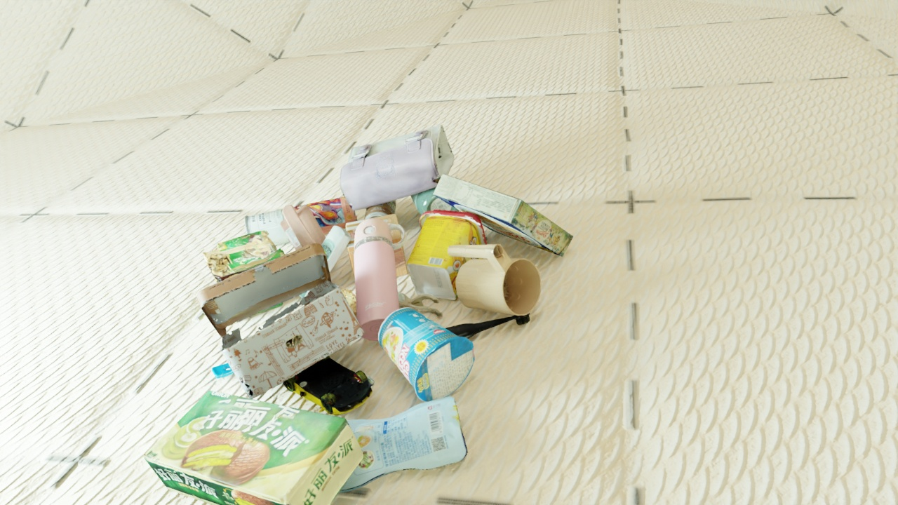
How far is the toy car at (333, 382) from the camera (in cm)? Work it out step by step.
Edge pixels: (284, 384), (372, 381)
Real span ≈ 12.0 cm
Span in the image = √((372 − 284)² + (384 − 381)²) = 88 px
Focal length ≈ 640 px
Depth = focal length × real span ÷ span in the image = 640 × 12.0 ÷ 88 = 87.3 cm
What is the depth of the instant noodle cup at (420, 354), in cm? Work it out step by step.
Edge pixels: (396, 310), (455, 391)
Real span ≈ 13.5 cm
Span in the image = √((455 − 396)² + (391 − 310)²) = 100 px
Depth = focal length × real span ÷ span in the image = 640 × 13.5 ÷ 100 = 86.4 cm
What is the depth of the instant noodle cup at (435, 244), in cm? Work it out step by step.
Edge pixels: (448, 210), (448, 300)
Real span ≈ 14.8 cm
Span in the image = 300 − 210 = 90 px
Depth = focal length × real span ÷ span in the image = 640 × 14.8 ÷ 90 = 105.2 cm
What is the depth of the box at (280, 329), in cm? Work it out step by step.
Edge pixels: (222, 350), (341, 291)
Real span ≈ 18.5 cm
Span in the image = √((341 − 222)² + (350 − 291)²) = 133 px
Depth = focal length × real span ÷ span in the image = 640 × 18.5 ÷ 133 = 89.0 cm
